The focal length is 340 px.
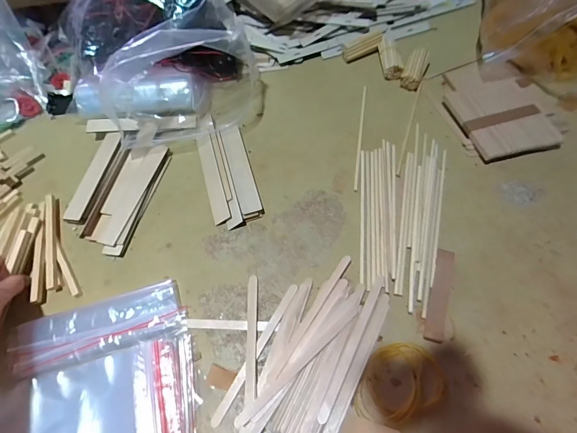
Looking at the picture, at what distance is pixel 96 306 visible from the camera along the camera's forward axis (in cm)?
38.1

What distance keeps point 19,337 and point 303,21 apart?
0.615 metres

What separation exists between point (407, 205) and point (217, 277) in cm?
24.8

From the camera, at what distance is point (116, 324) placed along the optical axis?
1.222 feet

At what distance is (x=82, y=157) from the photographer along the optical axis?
51.7 cm

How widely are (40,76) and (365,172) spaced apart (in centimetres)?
54.2

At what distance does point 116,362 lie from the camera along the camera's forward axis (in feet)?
1.154

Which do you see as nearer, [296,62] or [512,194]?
[512,194]

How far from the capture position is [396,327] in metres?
0.360

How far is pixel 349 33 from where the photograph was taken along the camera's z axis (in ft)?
1.933

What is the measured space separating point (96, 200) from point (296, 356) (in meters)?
0.329

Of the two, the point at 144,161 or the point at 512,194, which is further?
the point at 144,161

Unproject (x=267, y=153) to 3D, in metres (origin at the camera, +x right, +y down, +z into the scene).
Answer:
(-0.030, -0.091, 0.493)

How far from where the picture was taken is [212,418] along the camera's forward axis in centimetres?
33.0

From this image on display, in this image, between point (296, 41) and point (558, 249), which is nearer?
point (558, 249)

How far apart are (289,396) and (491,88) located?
0.505 meters

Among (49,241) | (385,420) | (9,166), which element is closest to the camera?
(385,420)

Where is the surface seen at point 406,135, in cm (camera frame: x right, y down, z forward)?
(16.8, -11.6, 48.9)

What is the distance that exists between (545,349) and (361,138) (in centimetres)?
32.5

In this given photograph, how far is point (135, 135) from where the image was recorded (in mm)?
502

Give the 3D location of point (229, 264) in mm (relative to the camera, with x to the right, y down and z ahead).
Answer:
(-71, 58, 411)

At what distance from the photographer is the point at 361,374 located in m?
0.339

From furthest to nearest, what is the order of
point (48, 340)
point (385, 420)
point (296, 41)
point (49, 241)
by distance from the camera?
point (296, 41), point (49, 241), point (48, 340), point (385, 420)
